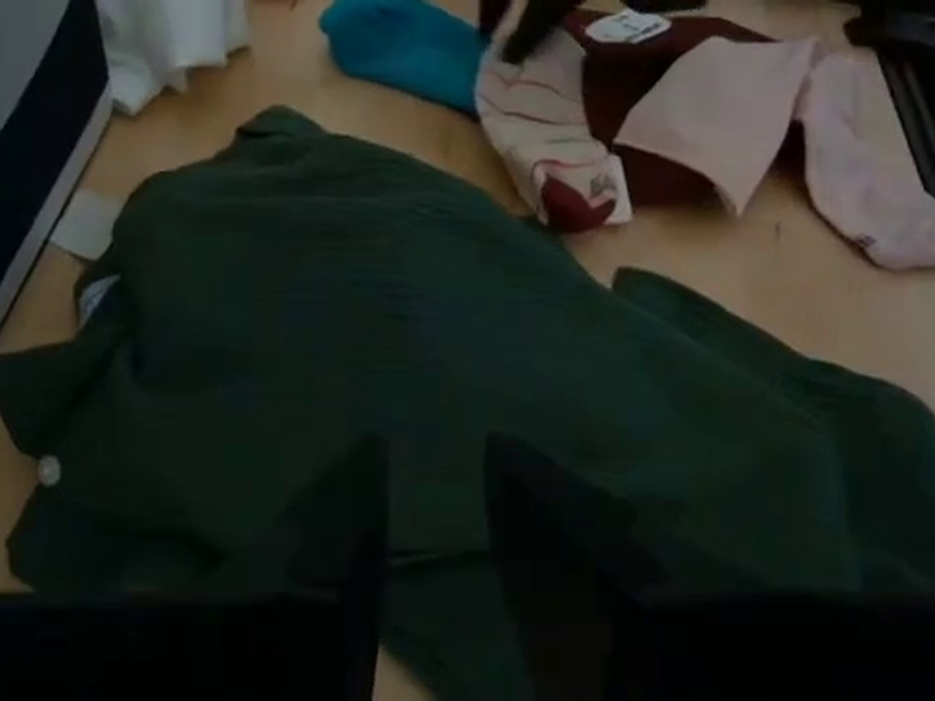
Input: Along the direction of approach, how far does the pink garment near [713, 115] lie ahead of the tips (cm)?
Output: About 27.6 cm.
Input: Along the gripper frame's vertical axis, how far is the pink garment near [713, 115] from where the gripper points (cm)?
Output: Move 6.3 cm up.
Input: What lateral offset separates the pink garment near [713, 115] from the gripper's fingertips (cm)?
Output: Just about 17.2 cm to the right.
